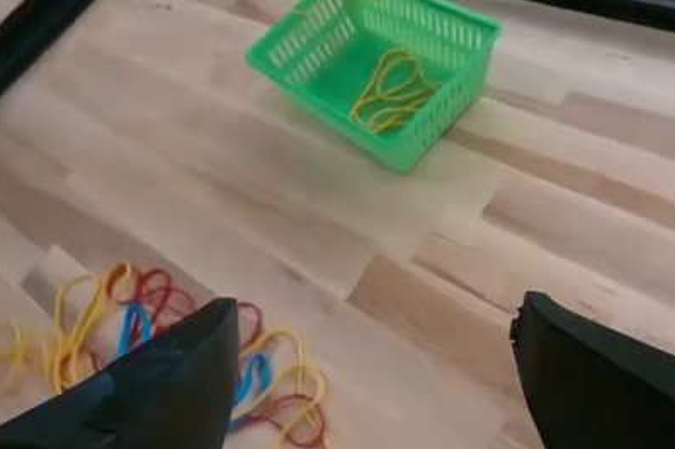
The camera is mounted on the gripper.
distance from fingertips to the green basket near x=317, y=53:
0.370 meters
